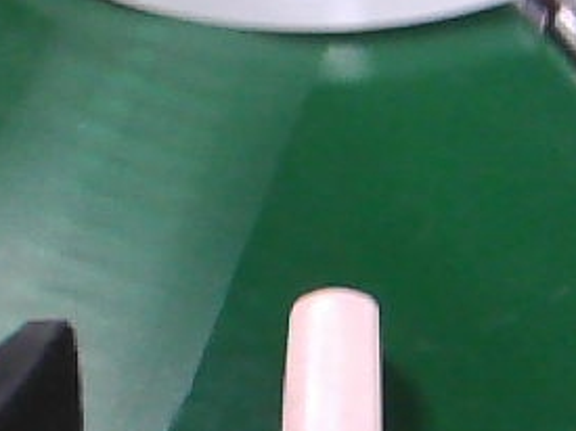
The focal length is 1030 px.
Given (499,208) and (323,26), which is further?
(323,26)

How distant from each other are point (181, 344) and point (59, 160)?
0.134 m

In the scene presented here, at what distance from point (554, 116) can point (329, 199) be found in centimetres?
13.6

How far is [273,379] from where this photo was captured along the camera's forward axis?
18.93 inches

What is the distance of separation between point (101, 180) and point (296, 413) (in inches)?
7.85

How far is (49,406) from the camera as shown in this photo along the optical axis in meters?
0.106

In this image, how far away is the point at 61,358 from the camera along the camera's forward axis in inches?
4.26

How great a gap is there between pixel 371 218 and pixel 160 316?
0.382 feet

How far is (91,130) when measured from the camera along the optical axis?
0.575 meters

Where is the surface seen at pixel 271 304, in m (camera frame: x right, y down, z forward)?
(-0.008, 0.042, 0.504)

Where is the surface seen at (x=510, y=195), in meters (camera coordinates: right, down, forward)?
(0.115, -0.010, 0.533)

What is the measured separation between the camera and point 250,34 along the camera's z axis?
60.9 centimetres

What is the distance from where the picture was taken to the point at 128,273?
51.9 centimetres

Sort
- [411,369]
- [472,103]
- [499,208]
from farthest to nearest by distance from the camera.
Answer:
[472,103] > [499,208] > [411,369]

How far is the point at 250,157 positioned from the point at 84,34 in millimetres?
140

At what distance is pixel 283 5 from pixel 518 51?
0.458 ft

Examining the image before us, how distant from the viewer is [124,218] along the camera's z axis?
1.768 feet

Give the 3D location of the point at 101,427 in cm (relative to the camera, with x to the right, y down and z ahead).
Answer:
(-8.1, 9.3, 47.3)

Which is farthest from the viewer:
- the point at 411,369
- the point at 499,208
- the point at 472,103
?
the point at 472,103

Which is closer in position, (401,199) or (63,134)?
(401,199)

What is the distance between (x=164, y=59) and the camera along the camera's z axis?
60.2 centimetres

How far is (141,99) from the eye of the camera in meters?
0.585

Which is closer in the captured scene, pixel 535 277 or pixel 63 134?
pixel 535 277
